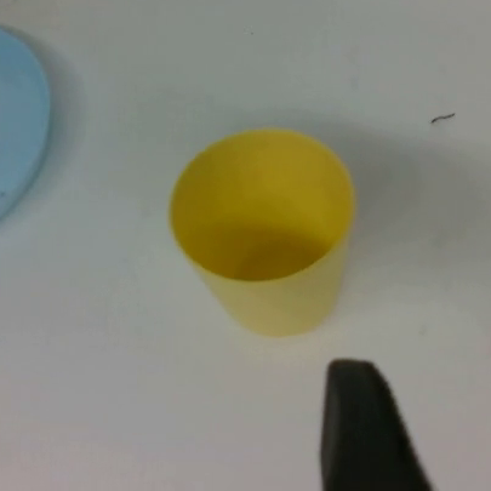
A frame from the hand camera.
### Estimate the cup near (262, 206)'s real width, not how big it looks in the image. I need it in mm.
77 millimetres, roughly.

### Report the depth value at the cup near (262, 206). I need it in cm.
The camera is 36.7 centimetres from the cup near (262, 206).

